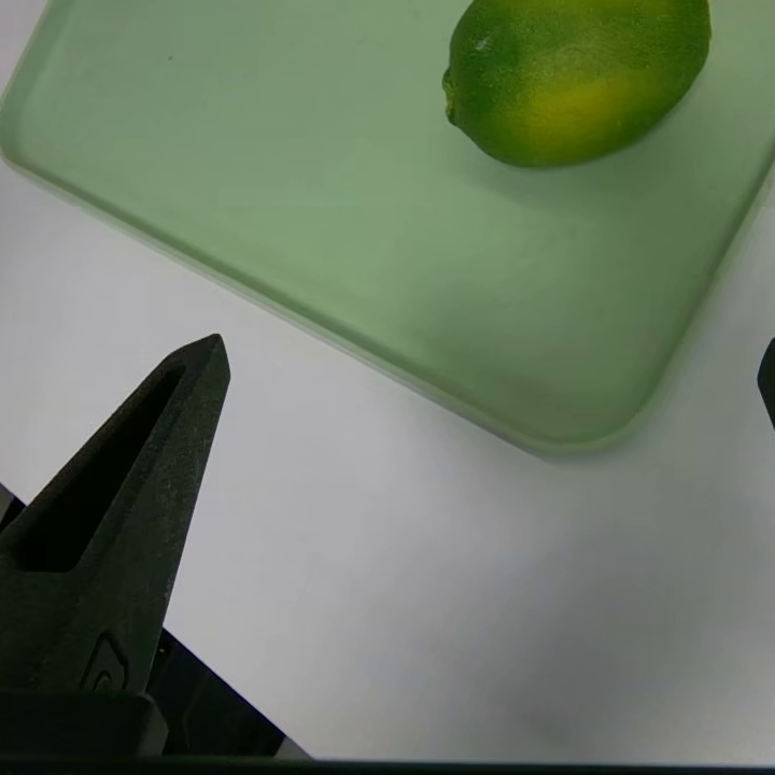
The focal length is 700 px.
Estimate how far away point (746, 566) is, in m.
0.221
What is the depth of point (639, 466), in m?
0.238
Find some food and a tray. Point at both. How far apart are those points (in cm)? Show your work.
Food: pixel (571, 71), depth: about 20.8 cm
Tray: pixel (231, 120), depth: about 32.7 cm
Offset in the image plane: about 13.9 cm
Depth offset = 32.7 - 20.8 = 11.9 cm
Total distance = sqrt(offset in the image plane^2 + depth offset^2) = sqrt(13.9^2 + 11.9^2) = 18.3 cm
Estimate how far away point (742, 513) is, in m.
0.224
